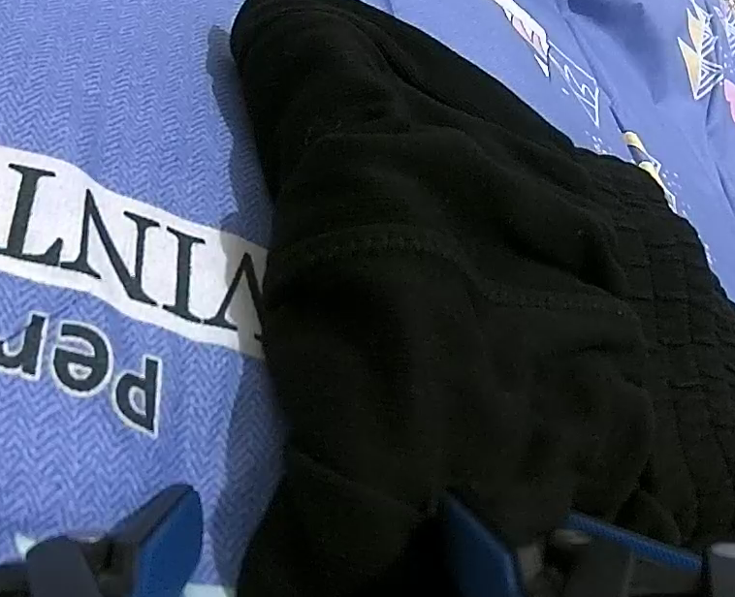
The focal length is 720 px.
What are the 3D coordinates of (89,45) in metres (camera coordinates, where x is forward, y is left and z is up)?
(0.198, 0.083, 0.078)

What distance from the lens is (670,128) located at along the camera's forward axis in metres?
0.671

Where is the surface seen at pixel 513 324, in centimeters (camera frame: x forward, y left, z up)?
(19.3, -4.0, -0.7)

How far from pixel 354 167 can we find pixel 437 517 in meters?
0.092

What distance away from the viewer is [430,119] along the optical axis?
0.221 meters

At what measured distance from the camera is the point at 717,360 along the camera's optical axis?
25.3 centimetres

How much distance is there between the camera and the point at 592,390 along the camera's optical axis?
0.660 feet

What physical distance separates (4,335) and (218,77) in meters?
0.131

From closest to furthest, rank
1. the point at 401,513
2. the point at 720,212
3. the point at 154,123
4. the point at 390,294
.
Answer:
the point at 401,513 → the point at 390,294 → the point at 154,123 → the point at 720,212

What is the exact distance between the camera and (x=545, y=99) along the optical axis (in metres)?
0.445

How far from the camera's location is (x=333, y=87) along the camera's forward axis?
0.681ft

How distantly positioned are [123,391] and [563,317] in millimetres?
125

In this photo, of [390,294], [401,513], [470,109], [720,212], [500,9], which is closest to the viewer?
[401,513]

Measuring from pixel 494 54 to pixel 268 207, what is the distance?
272 mm

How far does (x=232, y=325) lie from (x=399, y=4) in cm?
26.8

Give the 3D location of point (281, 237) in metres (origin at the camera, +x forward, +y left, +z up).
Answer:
(0.186, 0.022, 0.016)

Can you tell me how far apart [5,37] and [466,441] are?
0.165 m

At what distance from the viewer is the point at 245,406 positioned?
0.171 metres

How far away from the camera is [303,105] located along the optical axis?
20.9cm

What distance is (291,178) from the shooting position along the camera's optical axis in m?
0.198

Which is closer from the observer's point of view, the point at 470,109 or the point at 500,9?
the point at 470,109

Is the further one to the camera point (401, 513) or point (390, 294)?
point (390, 294)

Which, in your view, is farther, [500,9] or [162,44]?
[500,9]
